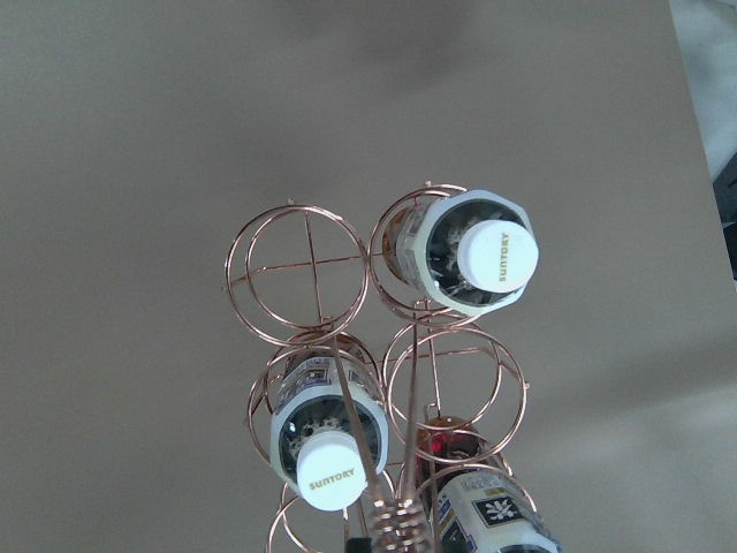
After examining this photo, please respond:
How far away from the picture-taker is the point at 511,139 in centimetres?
52.3

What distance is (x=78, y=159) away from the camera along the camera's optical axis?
0.529 meters

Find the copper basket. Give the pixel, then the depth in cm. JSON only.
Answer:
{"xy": [305, 264], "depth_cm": 53.5}

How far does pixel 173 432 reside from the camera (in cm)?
55.1

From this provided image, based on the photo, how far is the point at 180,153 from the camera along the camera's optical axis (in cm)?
52.8

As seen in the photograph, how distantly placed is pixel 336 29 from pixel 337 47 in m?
0.017

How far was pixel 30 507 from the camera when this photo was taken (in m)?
0.559

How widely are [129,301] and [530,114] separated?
0.438 meters

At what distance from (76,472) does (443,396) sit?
38.9 centimetres

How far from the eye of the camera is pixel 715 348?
537mm

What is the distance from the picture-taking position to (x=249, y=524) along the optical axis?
55.8cm

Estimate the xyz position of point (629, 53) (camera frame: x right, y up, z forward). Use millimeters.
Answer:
(251, 218, 514)

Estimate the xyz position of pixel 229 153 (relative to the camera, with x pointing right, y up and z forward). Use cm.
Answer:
(-13.7, 12.4, 52.8)

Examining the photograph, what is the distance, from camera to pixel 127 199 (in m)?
0.532

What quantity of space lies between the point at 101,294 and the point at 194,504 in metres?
0.236
